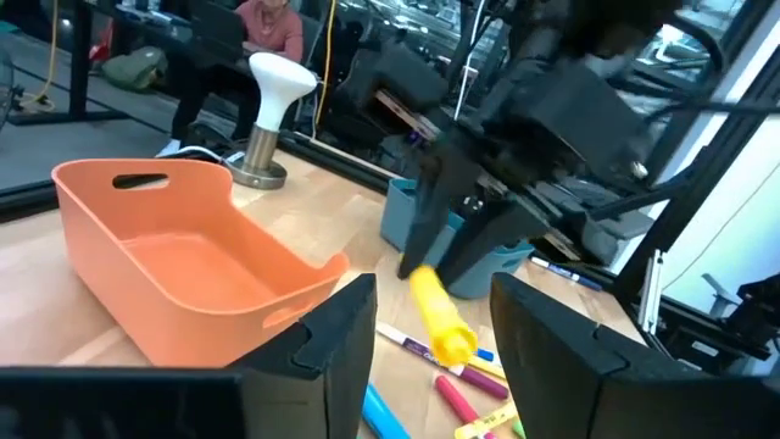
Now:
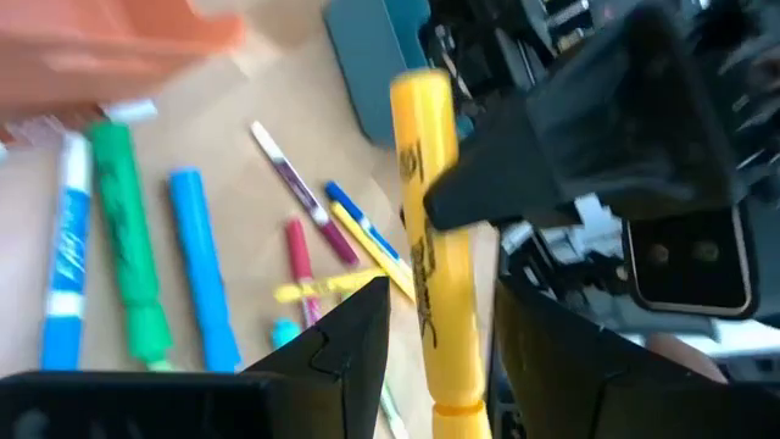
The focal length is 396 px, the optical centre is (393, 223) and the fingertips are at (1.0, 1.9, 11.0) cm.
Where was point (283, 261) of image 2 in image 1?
[449, 414]
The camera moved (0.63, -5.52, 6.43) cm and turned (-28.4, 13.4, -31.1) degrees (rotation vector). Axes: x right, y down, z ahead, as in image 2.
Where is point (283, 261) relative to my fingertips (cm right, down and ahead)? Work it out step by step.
Same point in image 1: (449, 414)
Lens distortion: small
Corrected for the turn = (449, 414) rotated by (28.4, -13.4, 31.1) degrees = (310, 191)
Parallax in y = 191 - 261 = -70 px
Pixels from centre = 191 - 223 = -32 px
Depth = (focal length * move down - pixels from centre * move ahead) / parallax = (396 * (-5.52) - (-32) * 6.43) / (-70) = (-2185.92 - (-205.76)) / (-70) = -1980.16 / (-70) = 28.3 cm
Right of the camera = (x - centre x) * depth / focal length = (283 - 393) * 28.3 / 396 = -7.9 cm
Down from the camera = (y - centre y) * depth / focal length = (261 - 223) * 28.3 / 396 = 2.7 cm
From the fingertips = (right, down, depth) - fingertips = (-7.9, 2.7, 28.3) - (1.0, 1.9, 11.0) = (-8.9, 0.8, 17.3) cm
If I closed now, would that point be between the fingertips? no
